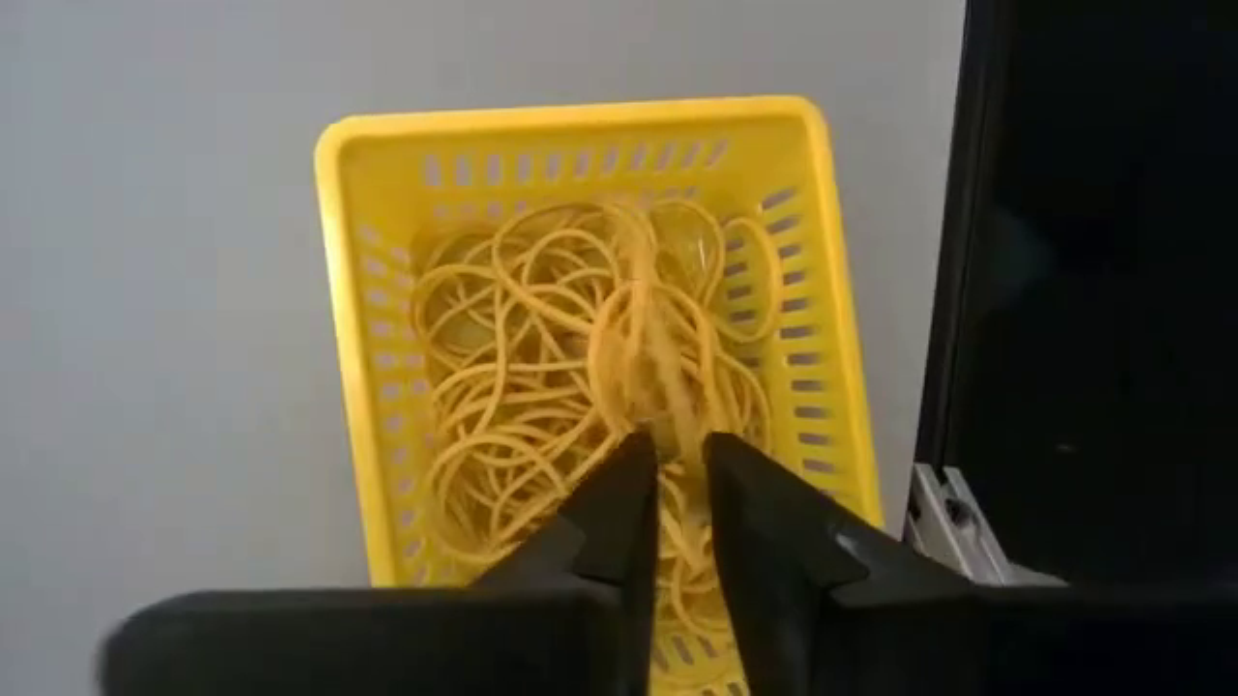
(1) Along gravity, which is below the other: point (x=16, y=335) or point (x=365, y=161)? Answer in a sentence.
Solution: It's point (x=16, y=335).
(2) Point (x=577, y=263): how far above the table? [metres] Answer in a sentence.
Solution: It's 0.025m up.
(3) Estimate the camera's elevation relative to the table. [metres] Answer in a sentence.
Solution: It's 0.194m up.
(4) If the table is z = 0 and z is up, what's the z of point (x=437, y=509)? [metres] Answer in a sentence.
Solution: It's 0.029m up.
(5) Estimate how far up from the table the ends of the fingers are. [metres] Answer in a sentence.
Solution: I'd estimate 0.090m.
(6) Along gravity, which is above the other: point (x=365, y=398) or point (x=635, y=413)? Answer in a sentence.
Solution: It's point (x=365, y=398).
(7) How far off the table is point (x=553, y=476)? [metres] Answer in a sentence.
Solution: Its height is 0.031m.
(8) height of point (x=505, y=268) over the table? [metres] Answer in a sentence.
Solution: It's 0.022m up.
